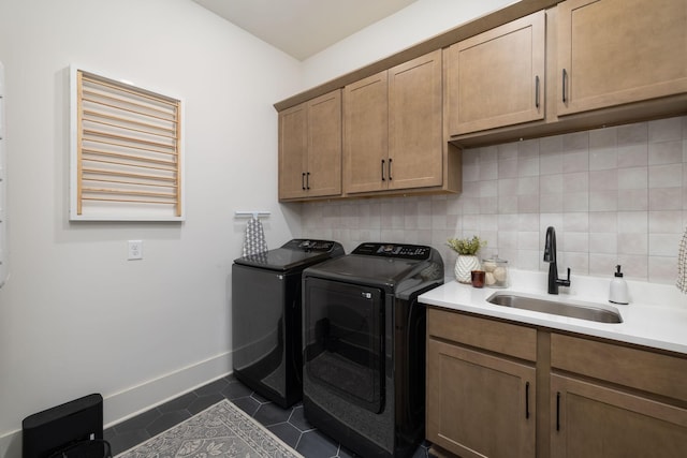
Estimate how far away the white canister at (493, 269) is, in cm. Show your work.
Edges: (495, 255), (495, 286)
Actual size ≈ 19.0 cm
Apparent size = 286 - 255 = 31 px
Focal length ≈ 300 px
Depth = focal length × actual size / apparent size = 300 × 19.0 / 31 = 183.9 cm
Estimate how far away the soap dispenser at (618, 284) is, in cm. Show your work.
Edges: (619, 264), (619, 304)
Actual size ≈ 19.5 cm
Apparent size = 304 - 264 = 40 px
Depth = focal length × actual size / apparent size = 300 × 19.5 / 40 = 146.2 cm
